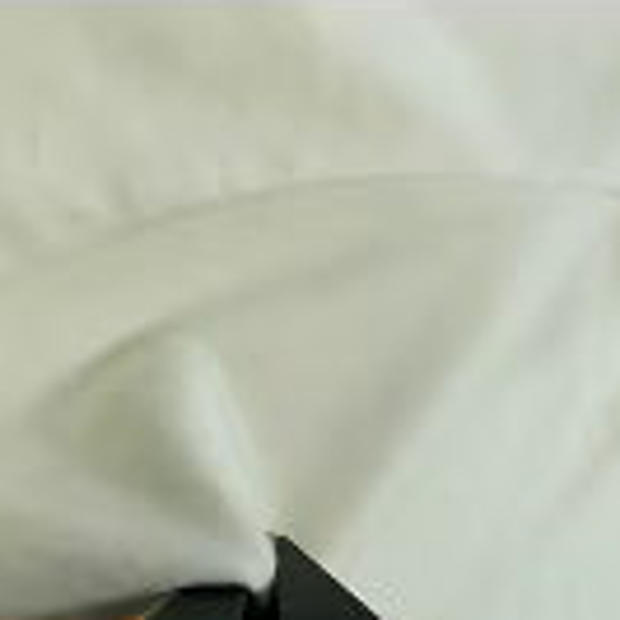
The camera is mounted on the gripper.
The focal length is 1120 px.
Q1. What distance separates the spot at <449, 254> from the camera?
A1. 28.7 cm

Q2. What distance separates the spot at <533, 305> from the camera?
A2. 31.2 cm

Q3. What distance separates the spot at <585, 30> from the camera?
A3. 31.1 cm

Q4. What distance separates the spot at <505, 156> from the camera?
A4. 29.8 cm

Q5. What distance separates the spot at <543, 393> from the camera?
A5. 32.1 cm

